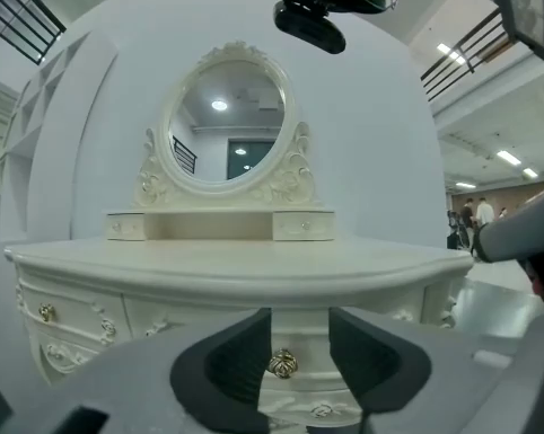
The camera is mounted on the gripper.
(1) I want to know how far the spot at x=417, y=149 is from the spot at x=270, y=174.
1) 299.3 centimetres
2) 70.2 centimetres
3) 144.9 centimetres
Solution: 2)
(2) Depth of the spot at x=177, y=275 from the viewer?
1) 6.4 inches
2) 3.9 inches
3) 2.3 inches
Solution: 1)
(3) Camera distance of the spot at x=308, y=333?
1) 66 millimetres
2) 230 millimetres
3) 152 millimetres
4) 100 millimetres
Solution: 3)
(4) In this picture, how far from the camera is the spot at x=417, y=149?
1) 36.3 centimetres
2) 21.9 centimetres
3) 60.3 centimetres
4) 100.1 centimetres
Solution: 3)
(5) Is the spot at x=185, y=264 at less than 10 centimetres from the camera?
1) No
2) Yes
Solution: 1)
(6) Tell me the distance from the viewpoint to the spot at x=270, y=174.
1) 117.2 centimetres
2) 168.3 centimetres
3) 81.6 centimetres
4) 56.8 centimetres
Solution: 4)
